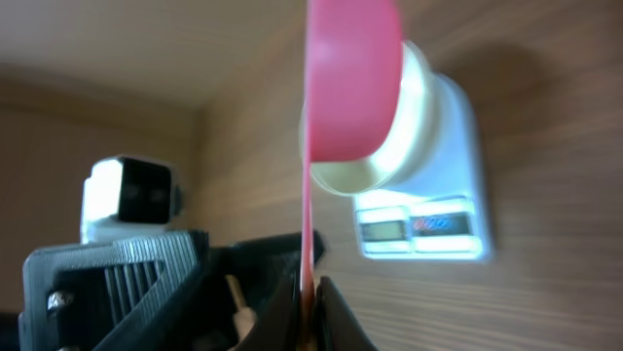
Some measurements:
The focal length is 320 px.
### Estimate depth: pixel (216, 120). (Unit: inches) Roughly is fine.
around 36 in

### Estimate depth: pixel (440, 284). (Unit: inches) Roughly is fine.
around 13 in

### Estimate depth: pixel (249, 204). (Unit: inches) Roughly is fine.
around 28 in

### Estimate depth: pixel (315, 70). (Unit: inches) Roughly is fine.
around 4 in

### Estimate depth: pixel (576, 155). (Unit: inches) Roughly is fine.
around 10 in

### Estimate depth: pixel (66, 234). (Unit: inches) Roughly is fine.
around 31 in

